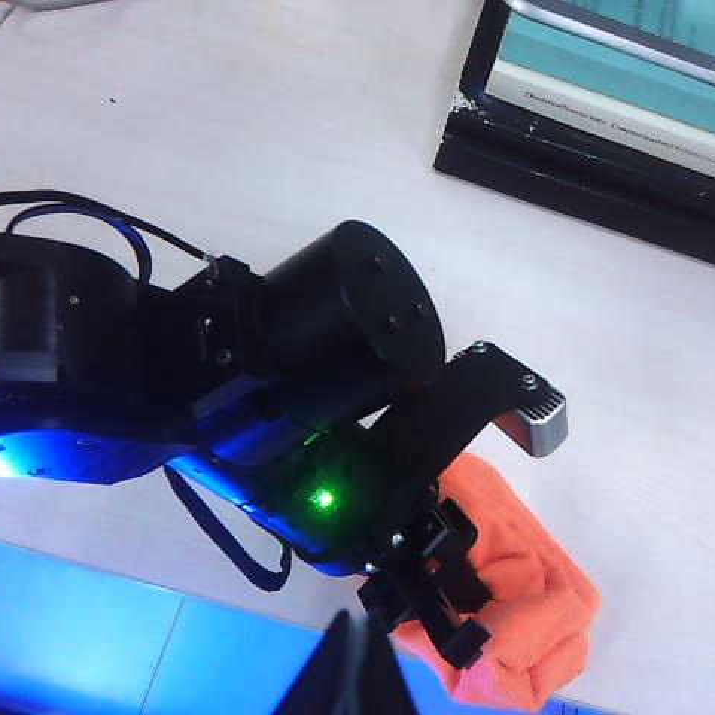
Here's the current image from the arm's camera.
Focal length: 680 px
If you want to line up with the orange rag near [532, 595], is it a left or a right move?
right
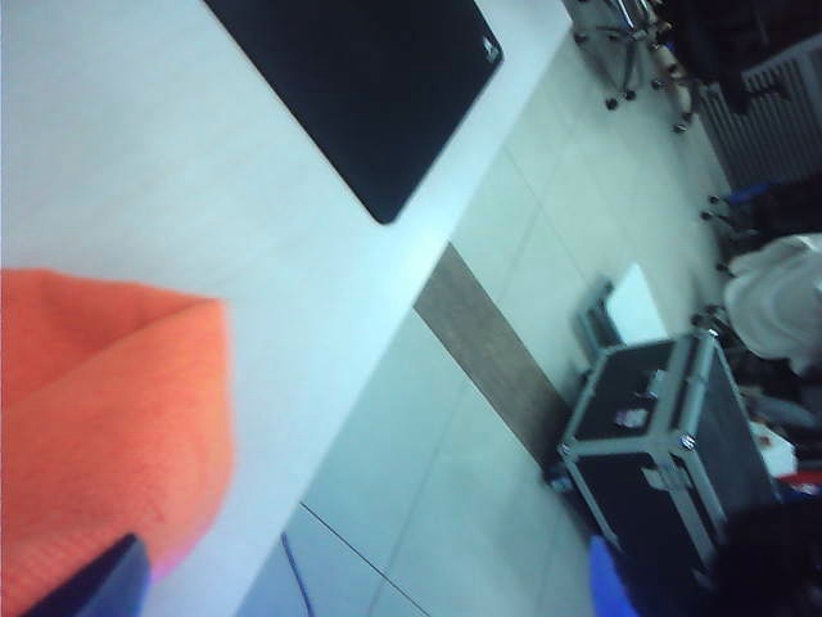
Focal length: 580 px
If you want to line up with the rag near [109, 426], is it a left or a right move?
left
